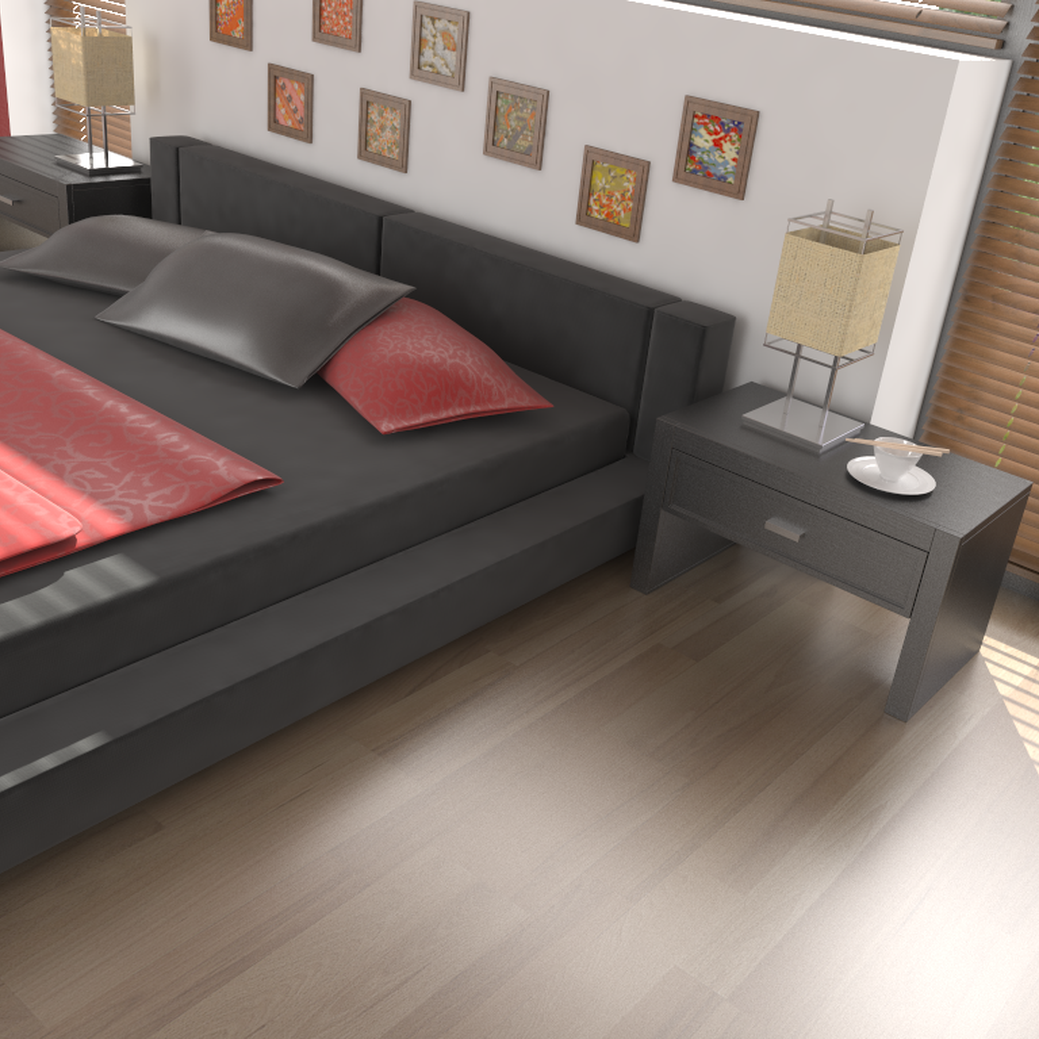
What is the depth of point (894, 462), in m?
2.389
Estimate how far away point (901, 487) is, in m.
2.432
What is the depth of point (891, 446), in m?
2.393
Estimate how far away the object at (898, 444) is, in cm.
240.9
